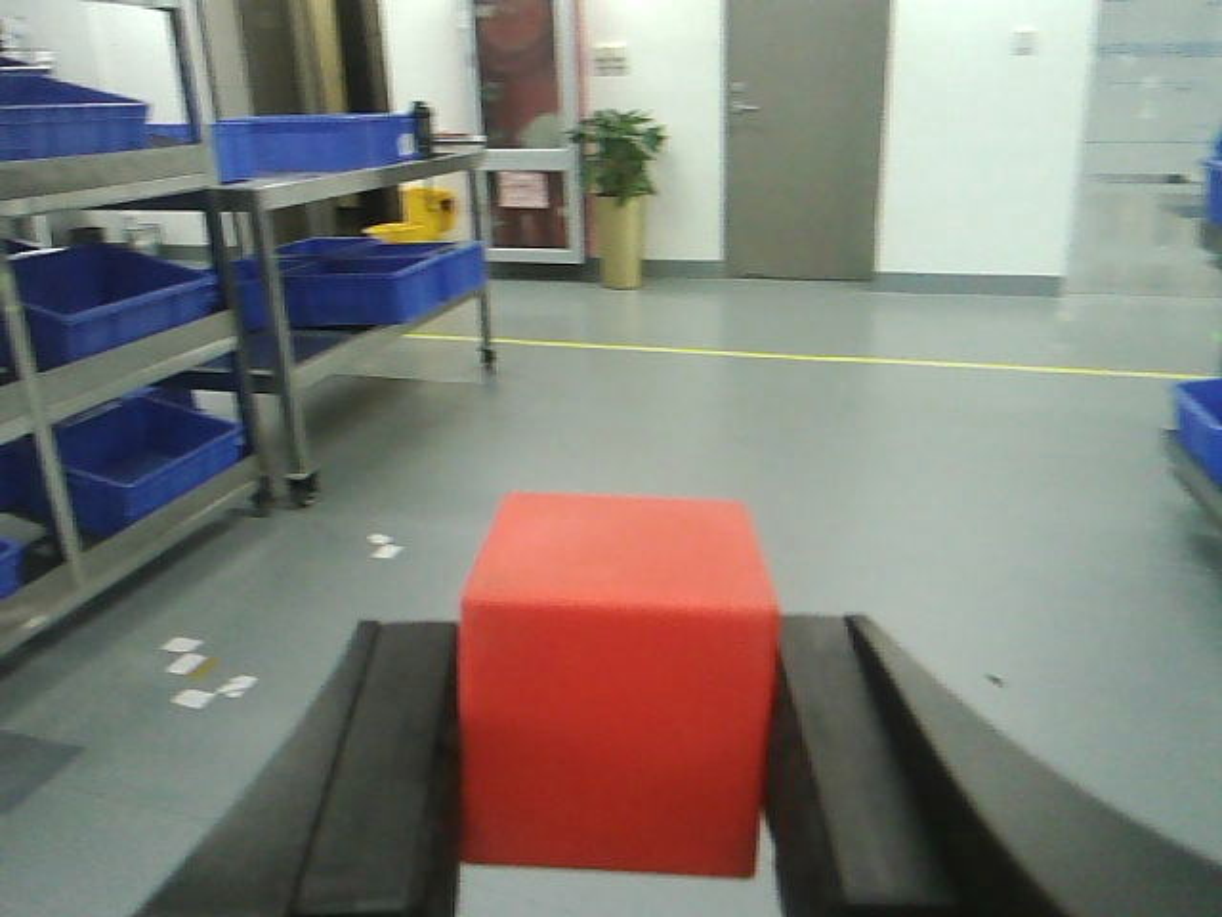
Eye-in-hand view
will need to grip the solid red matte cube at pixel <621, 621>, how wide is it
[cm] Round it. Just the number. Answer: 3
